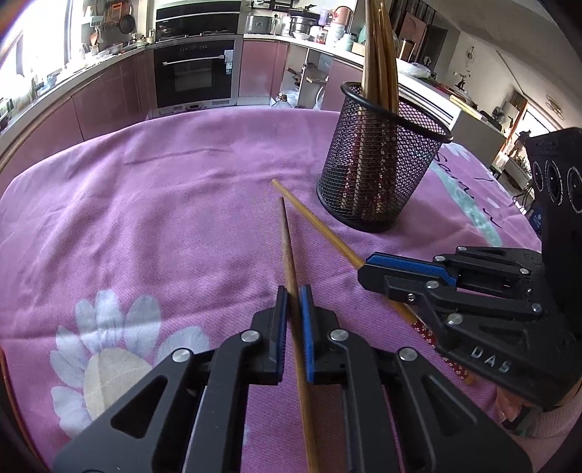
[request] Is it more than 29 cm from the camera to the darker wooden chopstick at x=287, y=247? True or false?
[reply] False.
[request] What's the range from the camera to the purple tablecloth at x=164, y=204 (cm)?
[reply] 15.3 cm.
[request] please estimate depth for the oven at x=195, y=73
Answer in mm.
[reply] 1477 mm.
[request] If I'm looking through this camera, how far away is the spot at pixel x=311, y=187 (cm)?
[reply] 19.4 cm.
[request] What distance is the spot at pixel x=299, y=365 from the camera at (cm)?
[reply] 10.3 cm.
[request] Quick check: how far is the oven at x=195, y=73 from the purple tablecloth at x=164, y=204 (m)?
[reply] 2.098 m.
